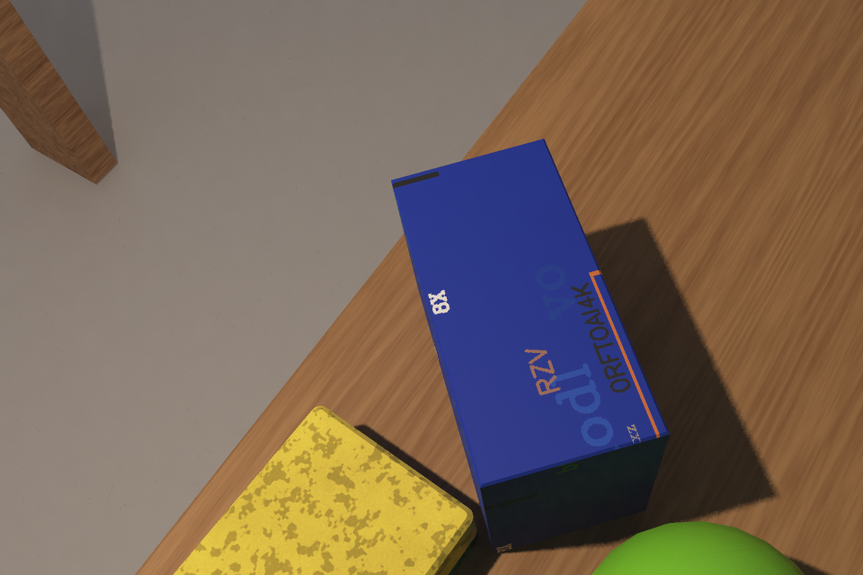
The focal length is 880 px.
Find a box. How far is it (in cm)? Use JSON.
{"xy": [529, 347], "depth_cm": 27.7}
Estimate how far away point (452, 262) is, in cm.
29.7
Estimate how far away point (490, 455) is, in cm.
26.1
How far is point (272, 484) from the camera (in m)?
0.317
